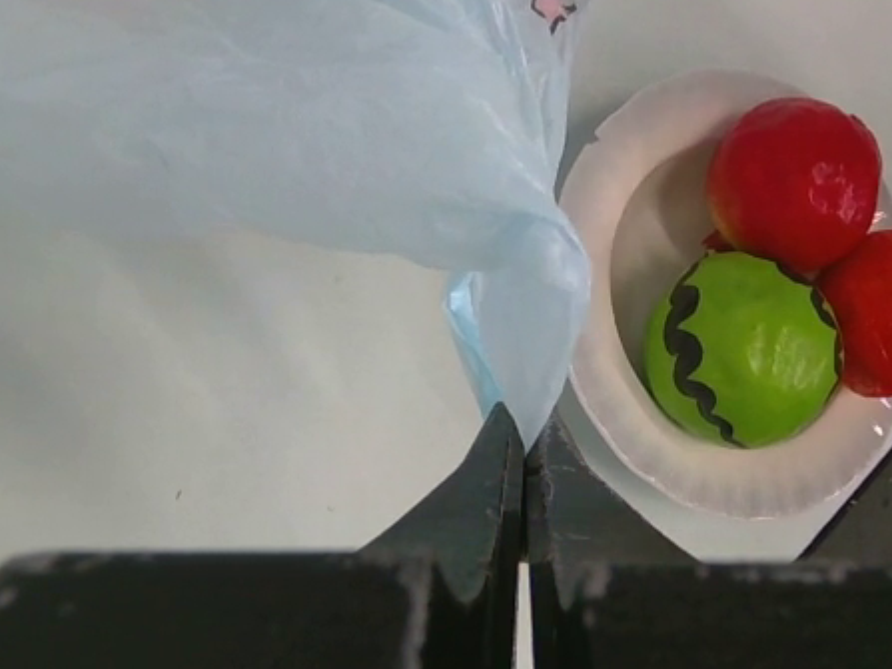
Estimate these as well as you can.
Based on the photo, is the green fruit at (741, 336) narrow enough to grip with fingers that open to 110 mm?
A. No
B. Yes
B
Image-space vertical direction needed to move the red fruit at (795, 172) onto the green fruit at (741, 336): up or down?
A. up
B. down
B
Left or right: in which direction does the green fruit at (741, 336) need to move to be horizontally centred, with the camera kept still?
A. left
B. right
A
right or left: to end up in the horizontal centre of the frame, which way does the red fruit at (795, 172) move?
A. right
B. left
B
